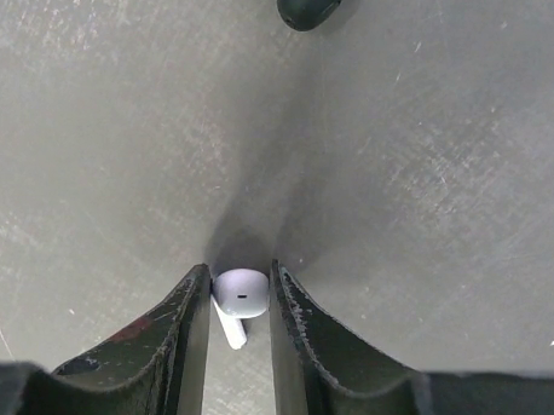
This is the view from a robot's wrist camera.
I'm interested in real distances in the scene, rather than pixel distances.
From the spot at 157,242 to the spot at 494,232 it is 10.2 centimetres.
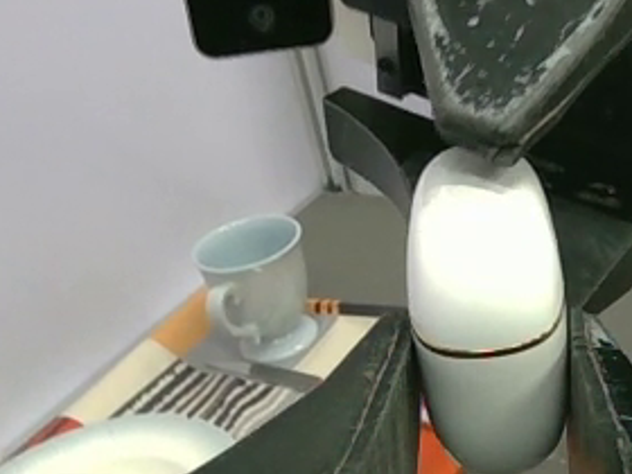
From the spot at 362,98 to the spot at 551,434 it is 13.8 centimetres.
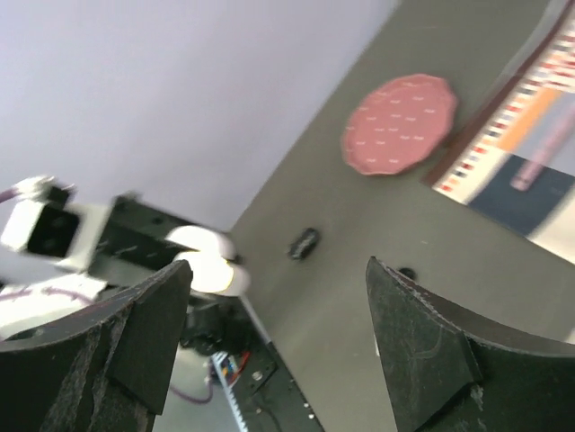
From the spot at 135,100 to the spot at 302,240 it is 40.6 centimetres.
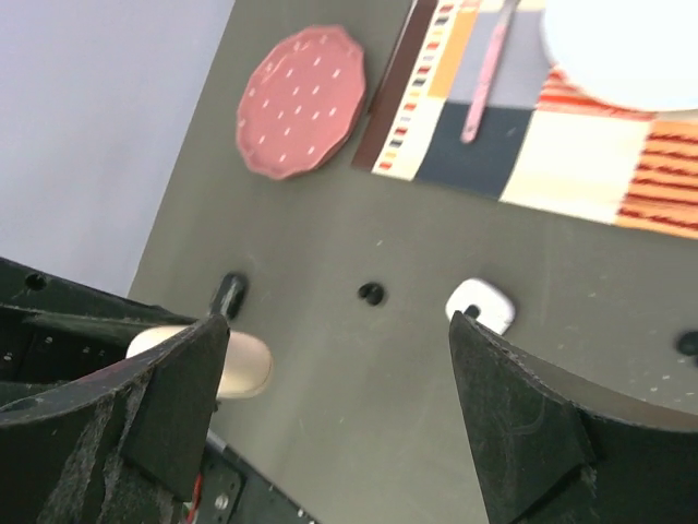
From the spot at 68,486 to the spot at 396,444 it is 37.1 centimetres.
